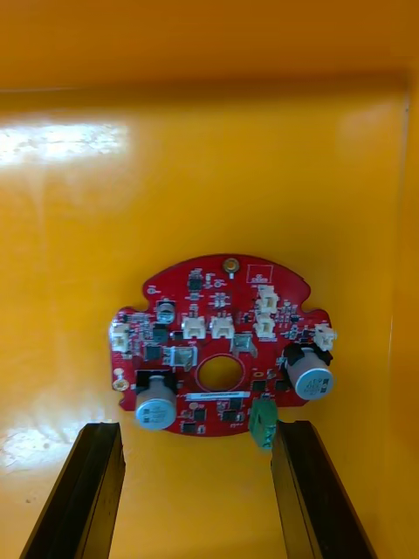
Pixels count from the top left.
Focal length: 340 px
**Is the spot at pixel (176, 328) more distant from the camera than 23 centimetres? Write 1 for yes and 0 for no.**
0

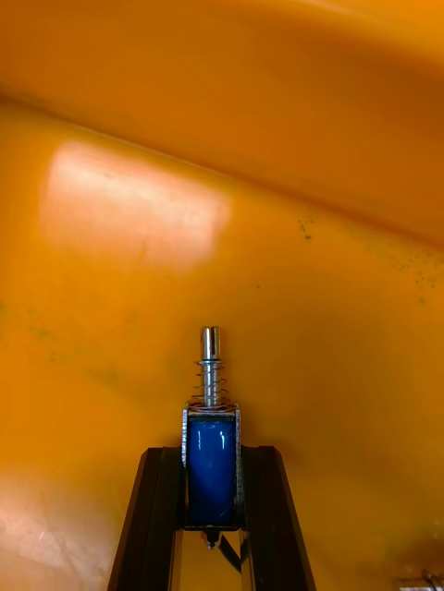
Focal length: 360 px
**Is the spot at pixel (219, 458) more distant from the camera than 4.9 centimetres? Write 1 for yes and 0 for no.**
1

